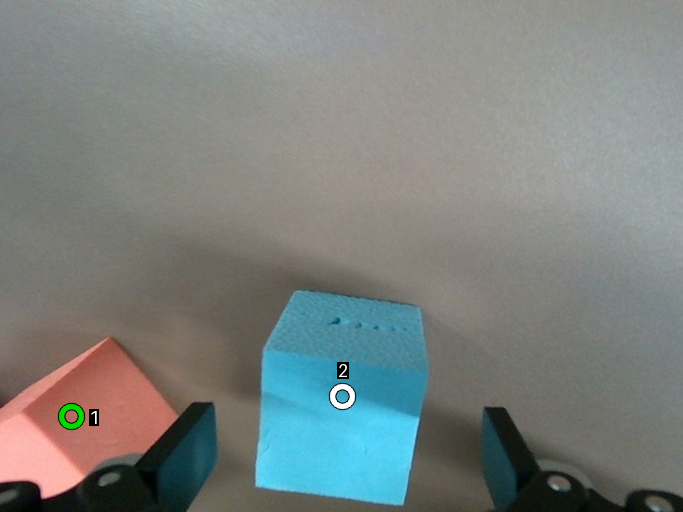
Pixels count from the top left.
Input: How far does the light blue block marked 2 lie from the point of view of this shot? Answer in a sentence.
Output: The light blue block marked 2 lies at roughly 16.2 centimeters from the camera.
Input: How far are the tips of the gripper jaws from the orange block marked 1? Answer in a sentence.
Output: Right now, the orange block marked 1 is 11.5 centimeters from the gripper tips.
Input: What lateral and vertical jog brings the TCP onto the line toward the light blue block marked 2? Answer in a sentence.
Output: For a straight-on approach to the light blue block marked 2, shift the end effector 0.2 centimeters to the left and 1.3 centimeters up.
